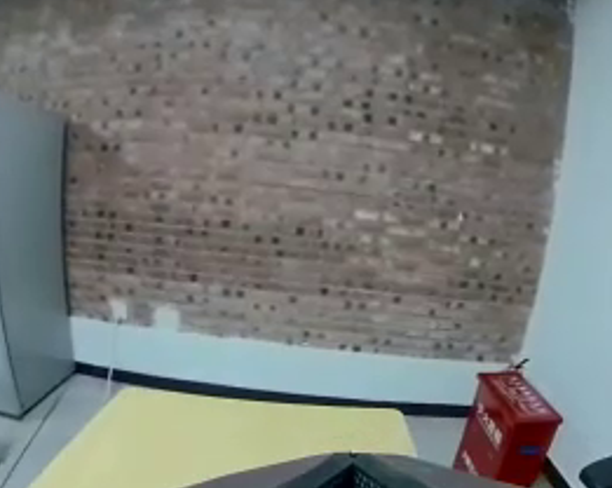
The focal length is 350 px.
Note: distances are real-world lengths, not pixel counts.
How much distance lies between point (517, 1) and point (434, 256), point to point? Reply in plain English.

Point (434, 256) lies at a distance from point (517, 1) of about 4.6 ft.

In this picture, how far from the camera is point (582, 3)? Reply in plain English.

Point (582, 3) lies at roughly 4.4 ft from the camera.

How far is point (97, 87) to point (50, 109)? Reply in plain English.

distance from point (97, 87) to point (50, 109) is roughly 1.0 ft

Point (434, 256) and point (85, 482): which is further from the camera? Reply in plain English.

Of the two, point (434, 256) and point (85, 482), the farther is point (434, 256).

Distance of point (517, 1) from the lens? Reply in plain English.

Relative to the camera, point (517, 1) sits at a depth of 4.8 ft.

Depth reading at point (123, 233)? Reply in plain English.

By my estimate, point (123, 233) is 5.8 ft from the camera.

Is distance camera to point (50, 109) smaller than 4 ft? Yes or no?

no

